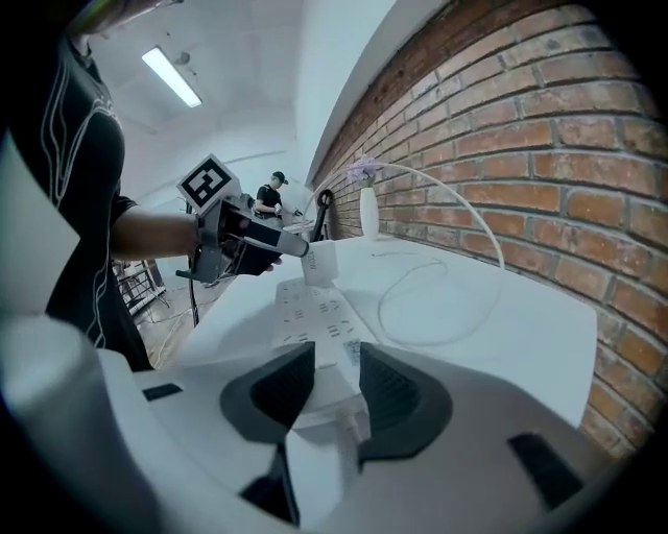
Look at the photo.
Point (451, 294) lies at roughly 21.3 centimetres from the camera.
The charger at (321, 263) is at a depth of 24.4 centimetres.
Relative to the camera, point (358, 205) sits at a depth of 97.5 centimetres.
Point (300, 184) has a depth from the camera of 265.5 centimetres.
